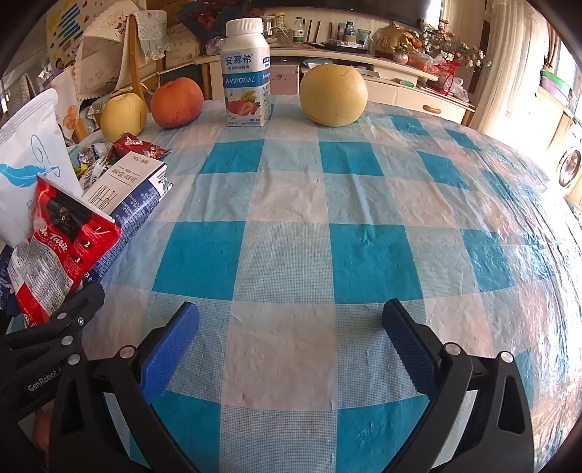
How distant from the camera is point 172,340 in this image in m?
0.080

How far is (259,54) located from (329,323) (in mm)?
251

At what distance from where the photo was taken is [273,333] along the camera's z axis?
10.8 cm

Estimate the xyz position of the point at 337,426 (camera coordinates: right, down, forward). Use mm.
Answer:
(21, 89, 78)

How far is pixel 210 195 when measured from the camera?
16.9 centimetres

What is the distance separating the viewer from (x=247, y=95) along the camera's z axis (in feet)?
0.683

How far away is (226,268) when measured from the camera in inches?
5.13

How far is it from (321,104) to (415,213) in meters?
0.154

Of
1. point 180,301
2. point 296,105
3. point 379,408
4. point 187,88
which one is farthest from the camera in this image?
point 296,105

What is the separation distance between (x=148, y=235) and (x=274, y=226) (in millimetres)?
97

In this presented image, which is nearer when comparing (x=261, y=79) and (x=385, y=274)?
(x=385, y=274)

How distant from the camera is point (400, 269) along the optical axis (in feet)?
0.424

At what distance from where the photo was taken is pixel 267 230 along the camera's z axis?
147 mm

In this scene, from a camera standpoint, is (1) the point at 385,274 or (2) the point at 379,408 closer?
(2) the point at 379,408

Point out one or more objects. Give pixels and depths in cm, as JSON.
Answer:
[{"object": "blue checked tablecloth", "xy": [363, 254], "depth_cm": 13.6}, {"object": "strawberry yoghurt bottle", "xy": [247, 73], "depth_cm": 18.6}, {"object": "orange-red apple", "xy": [176, 103], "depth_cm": 22.2}, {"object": "yellow pear", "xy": [123, 116], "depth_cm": 21.2}, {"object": "yellow melon", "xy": [333, 95], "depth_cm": 19.9}]

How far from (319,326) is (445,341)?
0.256 feet

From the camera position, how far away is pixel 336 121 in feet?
0.741

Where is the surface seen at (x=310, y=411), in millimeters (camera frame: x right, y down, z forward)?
(9, 81, 84)
